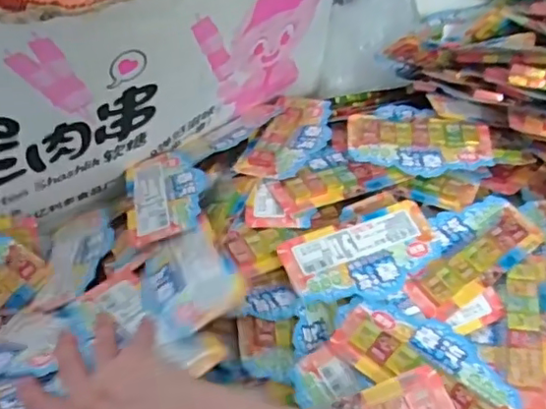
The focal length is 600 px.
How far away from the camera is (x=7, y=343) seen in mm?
489

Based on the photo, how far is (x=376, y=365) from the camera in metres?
0.480

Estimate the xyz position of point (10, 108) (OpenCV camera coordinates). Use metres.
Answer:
(-0.210, -0.077, 0.478)

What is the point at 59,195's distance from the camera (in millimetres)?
602

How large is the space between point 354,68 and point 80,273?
16.34 inches

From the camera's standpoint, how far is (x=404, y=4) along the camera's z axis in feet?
2.423

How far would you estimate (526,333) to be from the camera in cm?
50.7

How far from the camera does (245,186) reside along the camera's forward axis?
59.7cm

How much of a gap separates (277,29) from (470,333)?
0.347 meters

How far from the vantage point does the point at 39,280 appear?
21.78 inches

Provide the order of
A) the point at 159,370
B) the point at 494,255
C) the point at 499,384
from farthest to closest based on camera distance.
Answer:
the point at 494,255 → the point at 499,384 → the point at 159,370

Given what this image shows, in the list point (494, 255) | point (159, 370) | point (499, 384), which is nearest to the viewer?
point (159, 370)

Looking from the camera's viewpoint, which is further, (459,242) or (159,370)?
(459,242)

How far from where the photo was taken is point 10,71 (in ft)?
1.472

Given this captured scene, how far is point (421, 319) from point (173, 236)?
0.228 metres

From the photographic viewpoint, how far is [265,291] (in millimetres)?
536

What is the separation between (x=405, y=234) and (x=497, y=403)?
16.6cm

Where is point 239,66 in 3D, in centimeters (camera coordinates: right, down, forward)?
(-3.4, -14.2, 61.4)

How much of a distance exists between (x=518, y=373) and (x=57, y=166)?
44.5cm

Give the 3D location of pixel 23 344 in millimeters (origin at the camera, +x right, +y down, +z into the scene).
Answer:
(-201, 113, 483)

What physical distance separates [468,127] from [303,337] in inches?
11.00

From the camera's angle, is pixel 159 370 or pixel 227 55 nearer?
pixel 159 370

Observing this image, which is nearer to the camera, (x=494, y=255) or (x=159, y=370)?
(x=159, y=370)
